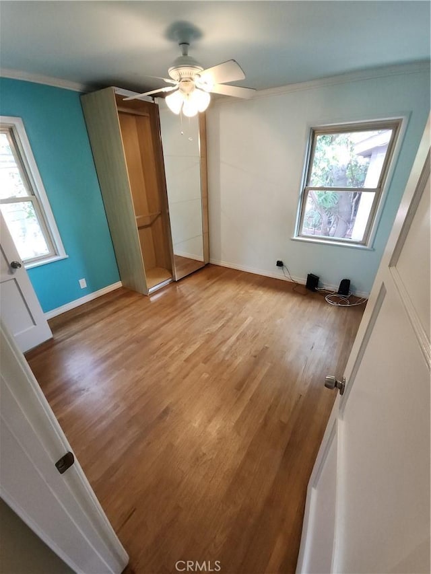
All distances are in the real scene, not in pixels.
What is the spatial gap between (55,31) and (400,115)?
3001 mm

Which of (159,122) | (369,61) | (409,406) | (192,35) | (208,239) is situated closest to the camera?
(409,406)

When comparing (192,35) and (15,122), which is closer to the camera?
(192,35)

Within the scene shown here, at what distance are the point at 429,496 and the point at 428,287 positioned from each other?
0.32 meters

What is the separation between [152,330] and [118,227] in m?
1.51

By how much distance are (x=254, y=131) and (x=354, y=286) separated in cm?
247

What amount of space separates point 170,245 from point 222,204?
1105mm

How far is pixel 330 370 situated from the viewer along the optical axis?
2098 mm

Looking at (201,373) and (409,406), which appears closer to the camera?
(409,406)

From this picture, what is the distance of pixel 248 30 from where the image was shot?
5.20 feet

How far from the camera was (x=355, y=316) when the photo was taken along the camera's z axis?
279 centimetres

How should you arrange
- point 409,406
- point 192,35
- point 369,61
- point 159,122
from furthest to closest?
point 159,122 → point 369,61 → point 192,35 → point 409,406

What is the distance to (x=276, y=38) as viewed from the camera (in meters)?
1.69

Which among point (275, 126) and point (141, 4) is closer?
point (141, 4)

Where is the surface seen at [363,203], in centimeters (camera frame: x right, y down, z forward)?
(179, -101, 280)

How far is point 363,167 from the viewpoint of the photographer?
267 cm

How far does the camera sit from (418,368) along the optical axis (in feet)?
1.32

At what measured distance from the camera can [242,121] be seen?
10.3ft

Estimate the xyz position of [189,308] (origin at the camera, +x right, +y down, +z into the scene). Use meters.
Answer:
(-0.34, 0.28, 3.06)

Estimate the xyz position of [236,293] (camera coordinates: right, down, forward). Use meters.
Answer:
(0.31, 0.09, 3.38)

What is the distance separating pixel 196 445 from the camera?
155cm

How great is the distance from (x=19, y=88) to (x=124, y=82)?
1.02 m

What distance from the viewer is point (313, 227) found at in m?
3.26
